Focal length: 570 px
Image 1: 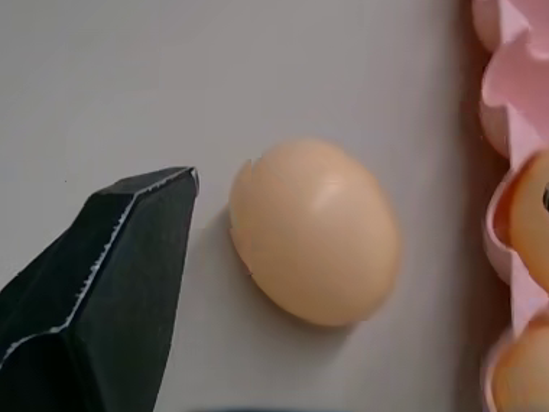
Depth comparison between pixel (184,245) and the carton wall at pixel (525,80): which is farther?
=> the carton wall at pixel (525,80)
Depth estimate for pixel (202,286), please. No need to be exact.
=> about 15 centimetres
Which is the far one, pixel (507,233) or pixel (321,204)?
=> pixel (507,233)
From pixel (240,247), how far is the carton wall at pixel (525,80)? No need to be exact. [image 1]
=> about 12 centimetres
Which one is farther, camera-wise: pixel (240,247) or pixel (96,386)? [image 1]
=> pixel (240,247)
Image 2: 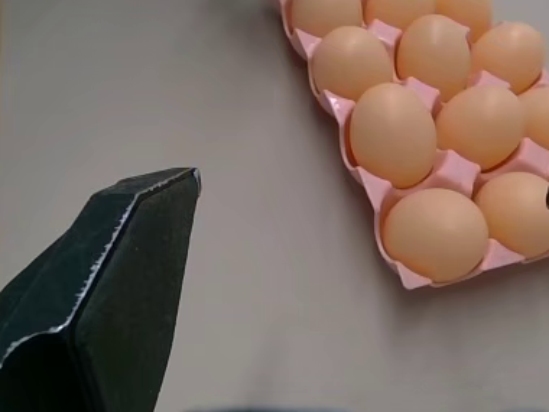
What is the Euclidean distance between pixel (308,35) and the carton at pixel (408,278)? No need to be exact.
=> about 14 centimetres
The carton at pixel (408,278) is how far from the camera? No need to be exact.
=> about 23 centimetres
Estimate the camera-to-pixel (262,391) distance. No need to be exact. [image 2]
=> about 22 centimetres
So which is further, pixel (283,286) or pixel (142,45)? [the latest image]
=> pixel (142,45)
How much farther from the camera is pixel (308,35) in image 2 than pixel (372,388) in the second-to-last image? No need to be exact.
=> 14 centimetres
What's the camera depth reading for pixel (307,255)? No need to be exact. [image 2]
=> about 25 centimetres
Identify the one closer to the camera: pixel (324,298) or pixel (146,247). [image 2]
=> pixel (146,247)
